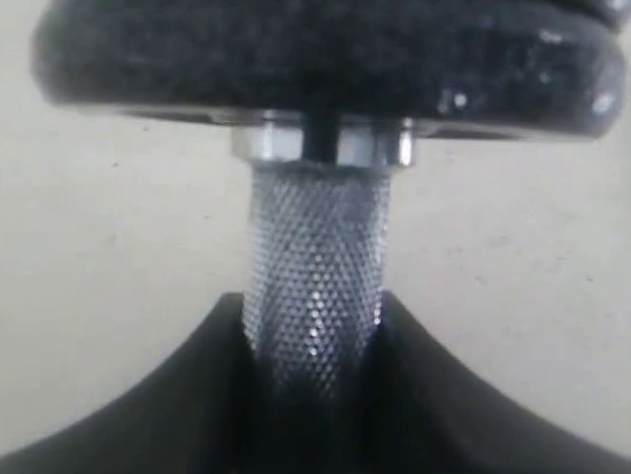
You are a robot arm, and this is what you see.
Tell me how far into the scene the surface at (351, 147) sits, measured from the camera.
1. 0.08 meters
2. 0.06 meters
3. 0.12 meters
4. 0.04 meters
1. 0.08 meters
How far is the surface at (169, 312) from me, looking through this camera?
1. 0.18 meters
2. 0.39 meters
3. 0.08 meters
4. 0.84 meters
1. 0.18 meters
In terms of distance from the camera, does the surface at (58, 268) exceed the surface at (266, 290)?
1. Yes
2. No
1. Yes
How far is the surface at (169, 312) away from the surface at (468, 249)?
1. 0.31 meters
2. 0.17 meters
3. 0.55 meters
4. 0.10 meters
4. 0.10 meters
In terms of distance from the camera, does the surface at (47, 319) exceed the surface at (258, 450)?
1. No
2. Yes
2. Yes
